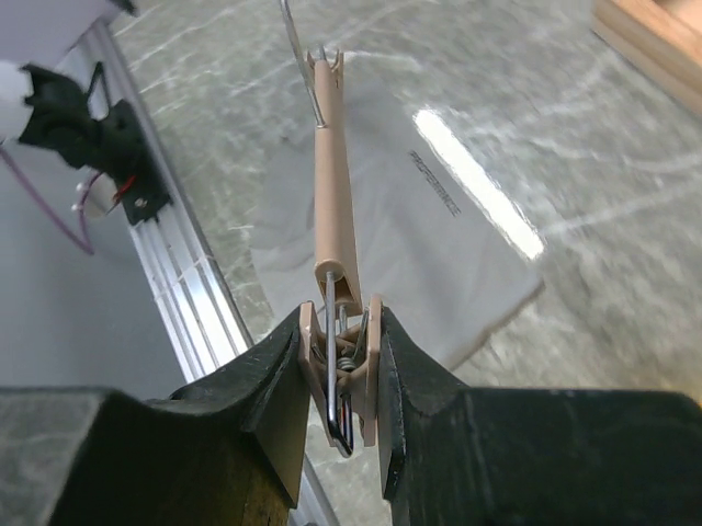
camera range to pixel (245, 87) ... 54.0 cm
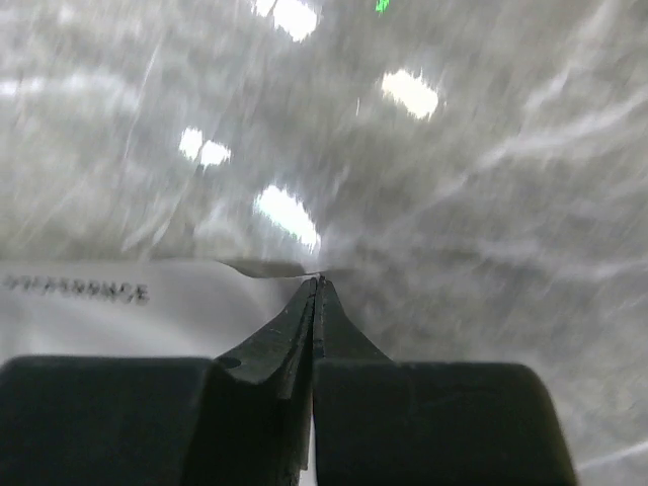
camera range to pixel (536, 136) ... 12.2 cm
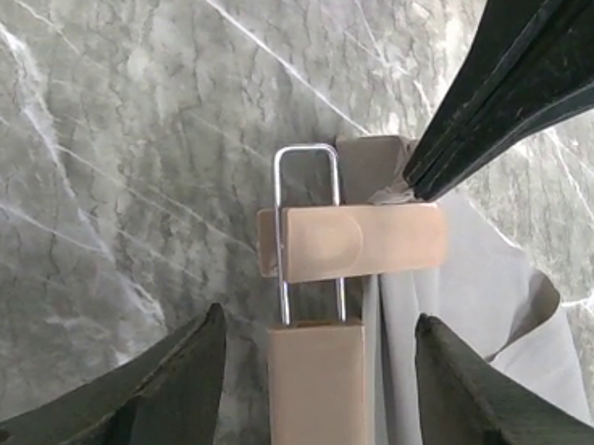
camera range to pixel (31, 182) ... 20.6 cm
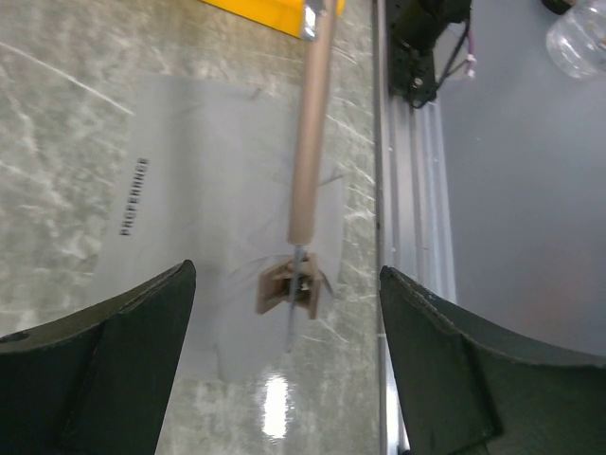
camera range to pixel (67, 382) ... 7.0 cm
